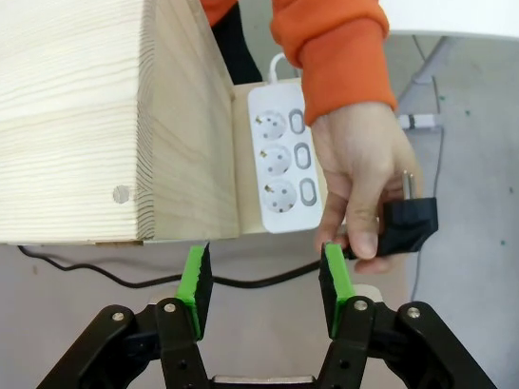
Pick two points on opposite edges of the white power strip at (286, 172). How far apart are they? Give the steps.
True size: about 17.8 cm
Opposite edges: (275, 84), (294, 230)
Apparent size = sqrt((294 - 275)^2 + (230 - 84)^2) = 147 px
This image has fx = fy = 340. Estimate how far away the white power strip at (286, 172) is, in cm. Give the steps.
Distance from the camera = focal length * true size / apparent size = 340 * 17.8 / 147 = 41.2 cm
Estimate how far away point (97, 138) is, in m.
0.15
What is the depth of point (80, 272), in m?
0.48
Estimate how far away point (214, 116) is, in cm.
32.0
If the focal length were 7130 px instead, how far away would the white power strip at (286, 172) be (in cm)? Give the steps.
Distance from the camera = focal length * true size / apparent size = 7130 * 17.8 / 147 = 863.4 cm
